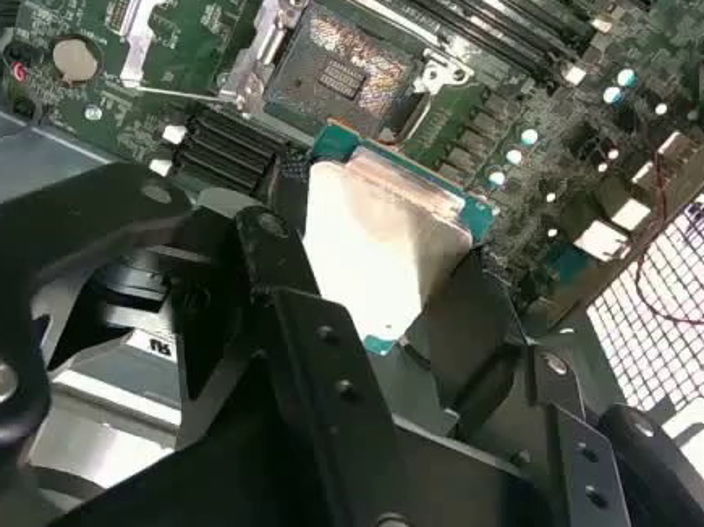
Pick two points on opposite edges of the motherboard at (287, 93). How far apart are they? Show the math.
True size ≈ 33.0 cm
Edges: (7, 93), (698, 93)
Size in pixels = 698 − 7 = 691 px
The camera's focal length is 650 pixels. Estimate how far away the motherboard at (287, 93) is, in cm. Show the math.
Distance = focal length × true size ÷ size in pixels = 650 × 33.0 ÷ 691 = 31.0 cm
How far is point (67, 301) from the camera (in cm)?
8.6
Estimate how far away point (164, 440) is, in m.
0.23
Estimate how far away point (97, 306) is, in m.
0.10
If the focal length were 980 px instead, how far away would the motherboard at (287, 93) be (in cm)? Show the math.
Distance = focal length × true size ÷ size in pixels = 980 × 33.0 ÷ 691 = 46.8 cm
